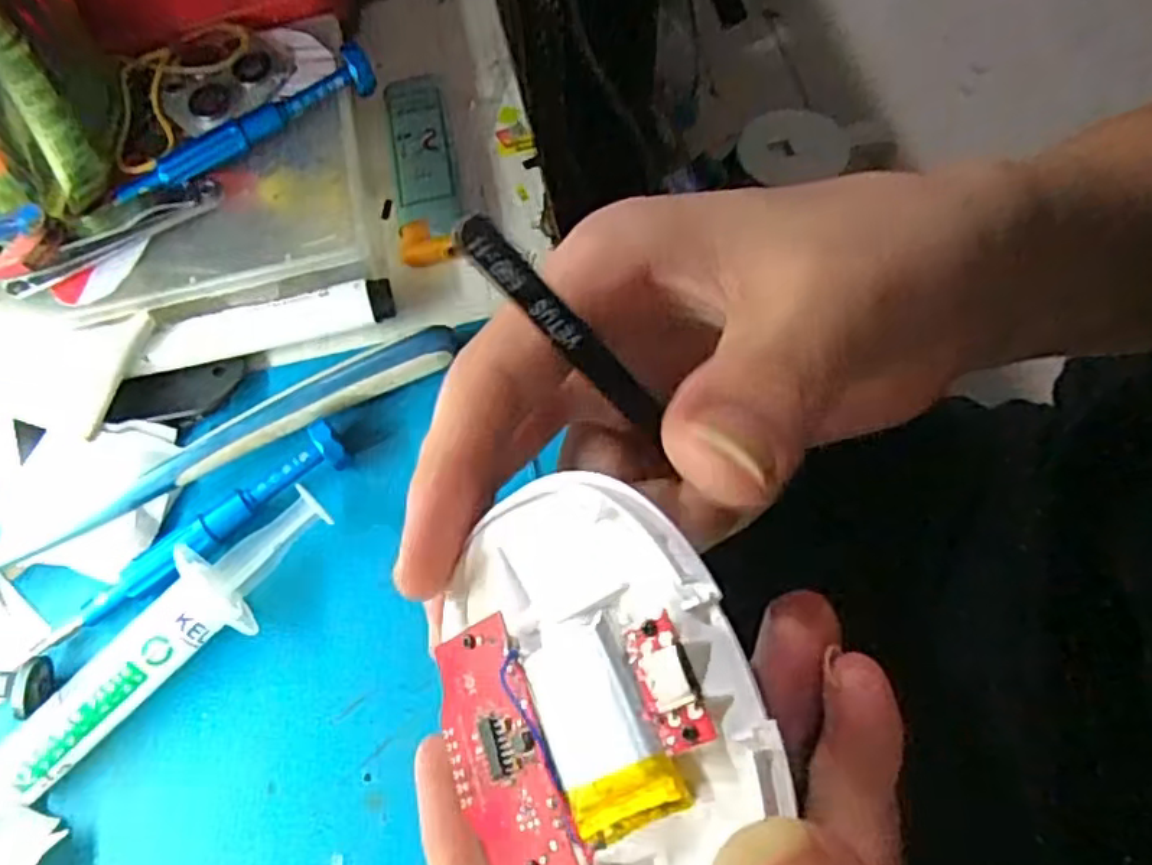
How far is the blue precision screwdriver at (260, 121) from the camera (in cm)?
26.9
